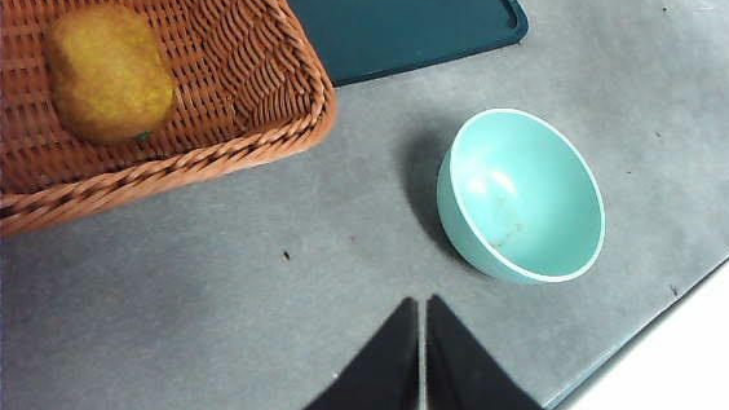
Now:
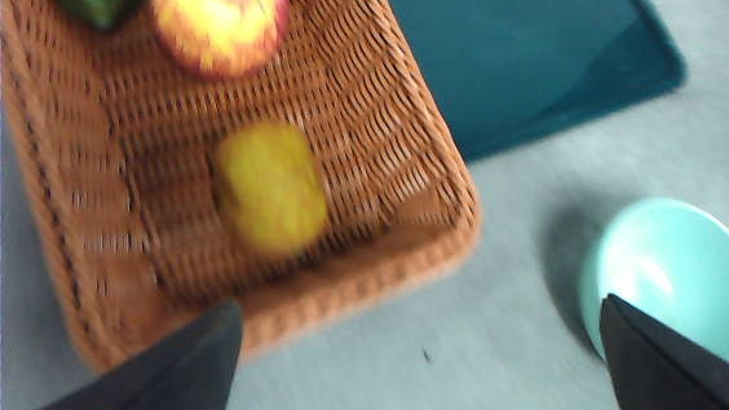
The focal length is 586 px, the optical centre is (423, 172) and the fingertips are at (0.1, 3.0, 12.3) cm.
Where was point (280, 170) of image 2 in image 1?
[122, 46]
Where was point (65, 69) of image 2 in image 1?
out of view
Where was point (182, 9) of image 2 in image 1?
out of view
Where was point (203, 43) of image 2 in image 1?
out of view
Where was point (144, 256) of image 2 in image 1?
out of view
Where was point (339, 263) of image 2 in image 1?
[188, 150]
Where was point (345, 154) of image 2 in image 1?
[197, 64]
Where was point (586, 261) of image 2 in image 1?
[441, 170]
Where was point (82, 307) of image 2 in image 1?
out of view
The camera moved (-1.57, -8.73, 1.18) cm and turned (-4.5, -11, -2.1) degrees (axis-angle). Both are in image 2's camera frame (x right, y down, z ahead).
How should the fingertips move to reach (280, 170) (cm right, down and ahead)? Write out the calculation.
Match in image 1: (122, 46)
Lens distortion: small
Corrected for the turn = (122, 46) rotated by (4.5, 11, 2.1) degrees = (254, 0)
Disparity in y = 0 - 170 = -170 px
Pixels from centre = 0 - 172 = -172 px
Depth = (focal length * move down - pixels from centre * move ahead) / disparity = (586 * (-8.73) - (-172) * 1.18) / (-170) = (-5115.78 - (-202.96)) / (-170) = -4912.82 / (-170) = 28.9 cm
Right of the camera = (x - centre x) * depth / focal length = (280 - 423) * 28.9 / 586 = -7.1 cm
Down from the camera = (y - centre y) * depth / focal length = (170 - 172) * 28.9 / 586 = -0.1 cm
Offset = (right, down, depth) - fingertips = (-7.1, -0.1, 28.9) - (0.1, 3.0, 12.3) = (-7.2, -3.1, 16.6) cm
Would the fingertips close on that exact spot? no
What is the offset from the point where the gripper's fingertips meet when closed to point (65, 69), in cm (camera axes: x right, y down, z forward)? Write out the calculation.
Match in image 1: out of view, so can't triangulate
Depth: about 30.0 cm
Right of the camera = (x - centre x) * depth / focal length = (65 - 423) * 30.0 / 586 = -18.3 cm
Down from the camera = (y - centre y) * depth / focal length = (69 - 172) * 30.0 / 586 = -5.3 cm
Offset = (right, down, depth) - fingertips = (-18.3, -5.3, 30.0) - (0.1, 3.0, 12.3) = (-18.4, -8.3, 17.7) cm
Would the fingertips close on that exact spot? no
